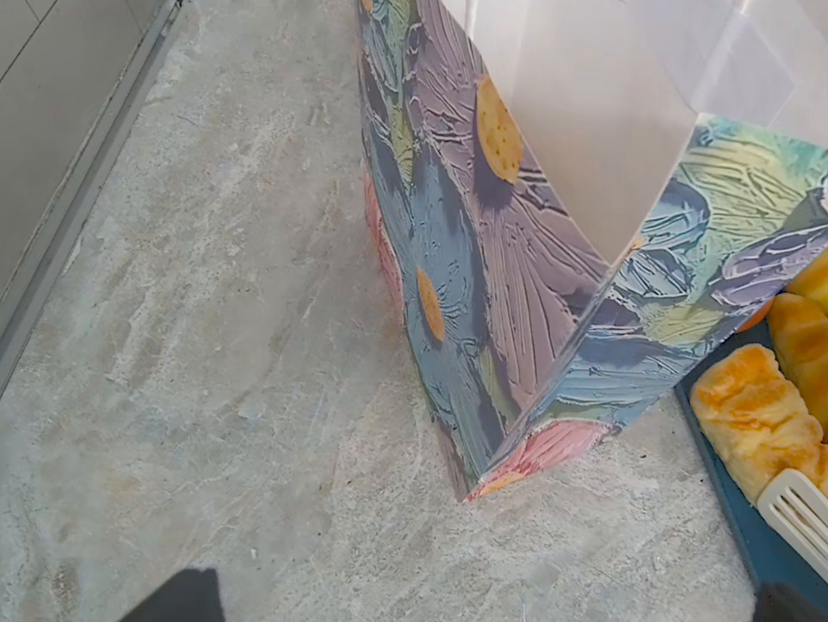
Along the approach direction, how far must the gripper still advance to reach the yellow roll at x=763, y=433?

Roughly 20.8cm

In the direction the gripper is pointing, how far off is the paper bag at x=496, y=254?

Roughly 10.3cm

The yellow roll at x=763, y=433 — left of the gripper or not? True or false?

False

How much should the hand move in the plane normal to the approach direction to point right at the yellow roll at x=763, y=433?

Right by 17.1cm and down by 15.4cm

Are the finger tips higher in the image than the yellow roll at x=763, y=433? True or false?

False

